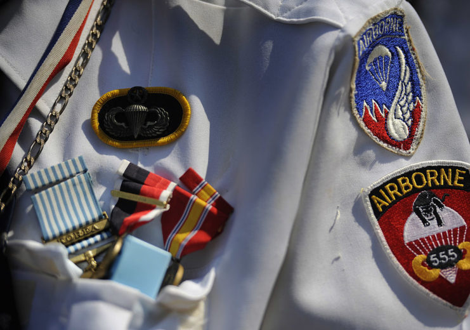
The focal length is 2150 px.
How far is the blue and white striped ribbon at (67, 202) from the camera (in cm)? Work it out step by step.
Opposite edges: (37, 218), (95, 195)
True span: about 3.6 cm
Span in pixels = sqrt((95 - 37)^2 + (218 - 195)^2) = 62 px
Distance = focal length * true span / span in pixels = 2150 * 3.6 / 62 = 124.8 cm
